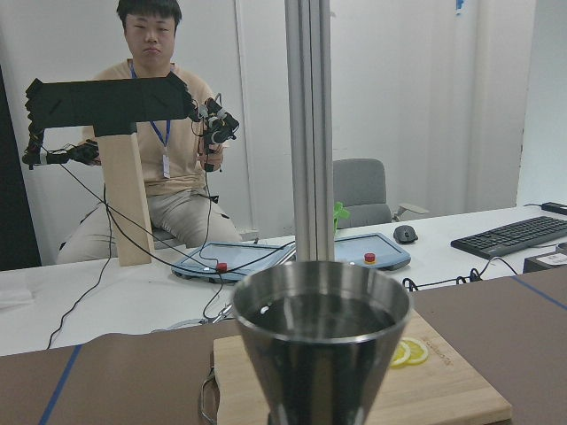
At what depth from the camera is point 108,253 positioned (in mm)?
1400

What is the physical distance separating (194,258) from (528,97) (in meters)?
1.956

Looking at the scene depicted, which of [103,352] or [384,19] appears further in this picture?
[384,19]

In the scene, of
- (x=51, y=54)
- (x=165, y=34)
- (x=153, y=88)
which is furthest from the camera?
(x=51, y=54)

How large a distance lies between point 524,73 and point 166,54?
5.901 ft

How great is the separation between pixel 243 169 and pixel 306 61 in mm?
2022

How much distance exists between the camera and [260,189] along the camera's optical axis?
266.5cm

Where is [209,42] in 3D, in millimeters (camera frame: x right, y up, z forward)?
(-430, 999, 2379)

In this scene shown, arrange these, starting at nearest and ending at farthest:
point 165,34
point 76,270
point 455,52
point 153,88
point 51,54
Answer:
point 153,88
point 76,270
point 165,34
point 51,54
point 455,52

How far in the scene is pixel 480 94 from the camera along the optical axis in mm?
2426

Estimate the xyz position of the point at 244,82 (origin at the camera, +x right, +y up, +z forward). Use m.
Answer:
(-0.234, 0.794, 2.474)

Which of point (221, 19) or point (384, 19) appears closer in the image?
point (221, 19)

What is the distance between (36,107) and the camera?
3.630 ft

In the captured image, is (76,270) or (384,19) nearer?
(76,270)

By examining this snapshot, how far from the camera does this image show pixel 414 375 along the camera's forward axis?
524 mm

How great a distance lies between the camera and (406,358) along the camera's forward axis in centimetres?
54.7

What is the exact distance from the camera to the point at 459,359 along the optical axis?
0.549 m

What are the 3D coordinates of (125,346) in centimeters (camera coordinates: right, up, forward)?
(-25.2, -20.9, 65.3)

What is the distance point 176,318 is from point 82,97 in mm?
655

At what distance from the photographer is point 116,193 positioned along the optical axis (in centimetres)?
120.3

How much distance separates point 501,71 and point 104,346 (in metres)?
2.409

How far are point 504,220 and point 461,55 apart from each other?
4.431ft

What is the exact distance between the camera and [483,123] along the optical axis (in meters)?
2.431
